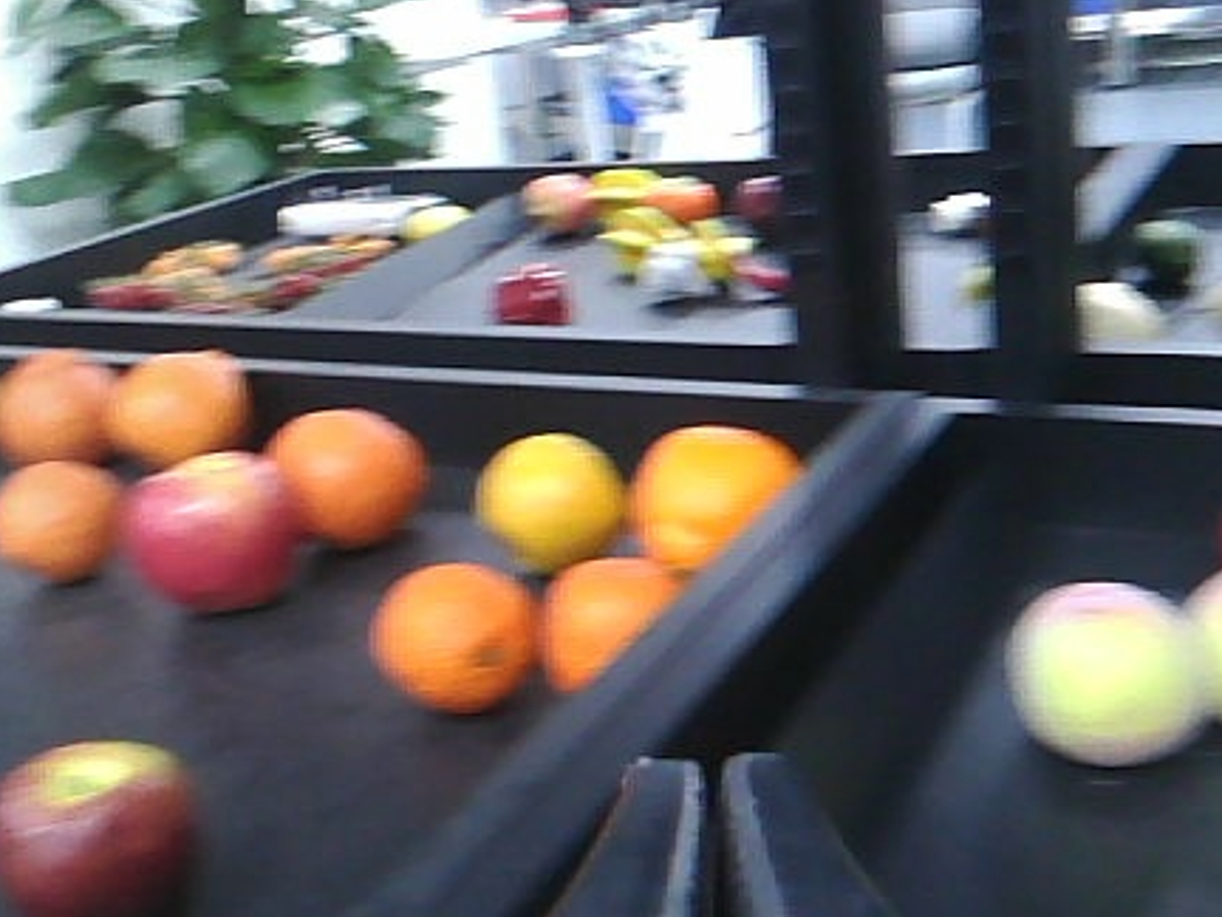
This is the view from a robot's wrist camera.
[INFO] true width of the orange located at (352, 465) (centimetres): 8.8
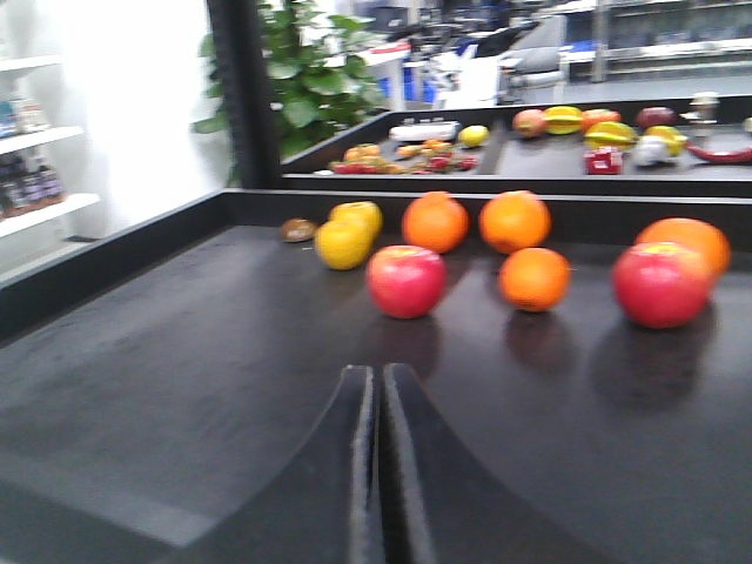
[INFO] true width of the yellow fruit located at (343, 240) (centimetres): 8.5
